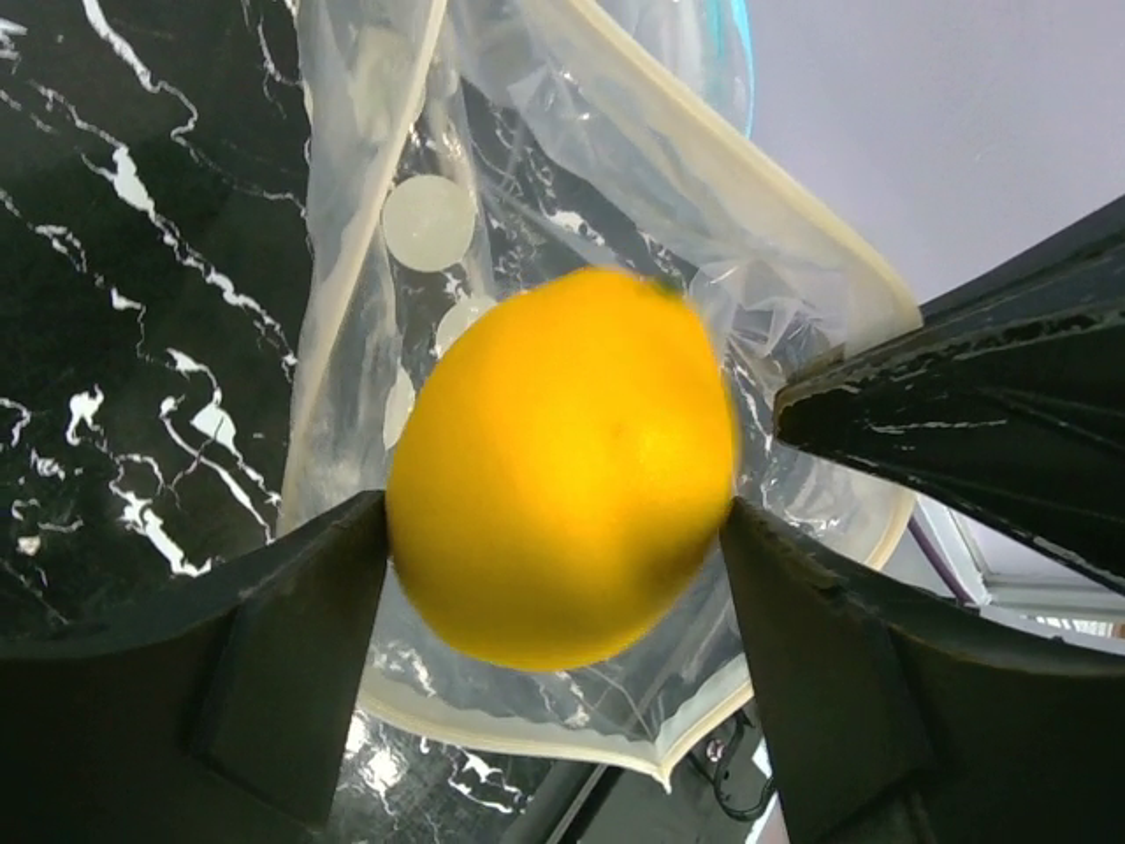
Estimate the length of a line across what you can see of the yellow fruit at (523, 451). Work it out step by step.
True span ≈ 6.6 cm
Opposite edges: (418, 401), (713, 541)
Span in pixels = sqrt((713 - 418)^2 + (541 - 401)^2) = 327 px
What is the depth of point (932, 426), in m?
0.116
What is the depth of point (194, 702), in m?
0.075
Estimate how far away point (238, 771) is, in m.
0.085
